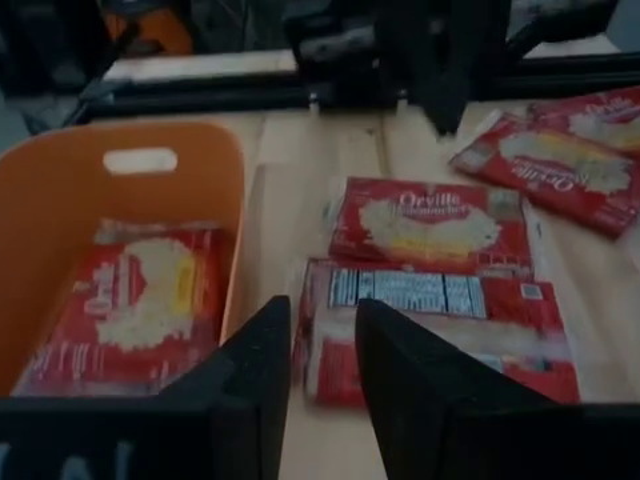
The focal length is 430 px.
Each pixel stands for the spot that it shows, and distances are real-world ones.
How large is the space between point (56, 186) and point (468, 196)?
1.148 ft

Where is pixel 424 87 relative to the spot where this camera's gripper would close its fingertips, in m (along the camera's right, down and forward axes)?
(0.054, -0.103, 0.129)

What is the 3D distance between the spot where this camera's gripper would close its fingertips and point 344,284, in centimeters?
21.9

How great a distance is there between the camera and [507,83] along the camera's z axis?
0.541 metres

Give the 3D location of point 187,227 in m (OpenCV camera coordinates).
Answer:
(-0.114, -0.011, 0.364)

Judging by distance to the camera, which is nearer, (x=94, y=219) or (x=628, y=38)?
(x=94, y=219)

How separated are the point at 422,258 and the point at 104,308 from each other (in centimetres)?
23.8

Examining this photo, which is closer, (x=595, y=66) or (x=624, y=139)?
(x=624, y=139)

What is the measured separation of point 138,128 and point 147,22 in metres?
2.686

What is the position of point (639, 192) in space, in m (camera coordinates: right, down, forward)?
(0.277, -0.041, 0.393)

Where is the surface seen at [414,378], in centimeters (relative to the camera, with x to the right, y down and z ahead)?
(1.5, 2.2, 7.1)

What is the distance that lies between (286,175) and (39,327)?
10.60 inches

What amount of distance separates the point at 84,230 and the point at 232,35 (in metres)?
2.959

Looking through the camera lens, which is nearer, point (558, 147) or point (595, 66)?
point (558, 147)

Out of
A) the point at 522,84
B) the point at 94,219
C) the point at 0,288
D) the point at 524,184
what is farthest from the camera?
the point at 522,84

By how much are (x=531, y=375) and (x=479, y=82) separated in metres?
0.391

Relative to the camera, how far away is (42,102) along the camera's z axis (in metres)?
2.660

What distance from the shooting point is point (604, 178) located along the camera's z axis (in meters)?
0.409

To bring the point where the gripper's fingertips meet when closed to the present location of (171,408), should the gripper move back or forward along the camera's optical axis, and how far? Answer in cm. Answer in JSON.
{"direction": "back", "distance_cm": 7.6}

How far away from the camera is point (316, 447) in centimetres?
26.3

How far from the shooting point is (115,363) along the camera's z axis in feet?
0.771

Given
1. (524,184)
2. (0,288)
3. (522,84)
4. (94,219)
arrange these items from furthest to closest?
(522,84), (524,184), (94,219), (0,288)

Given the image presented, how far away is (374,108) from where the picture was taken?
548 mm

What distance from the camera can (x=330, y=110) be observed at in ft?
1.811

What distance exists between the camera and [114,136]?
0.322 meters

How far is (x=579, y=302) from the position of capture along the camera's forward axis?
33.3cm

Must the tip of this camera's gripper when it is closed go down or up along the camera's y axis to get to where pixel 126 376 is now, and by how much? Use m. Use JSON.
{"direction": "down", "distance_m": 0.056}
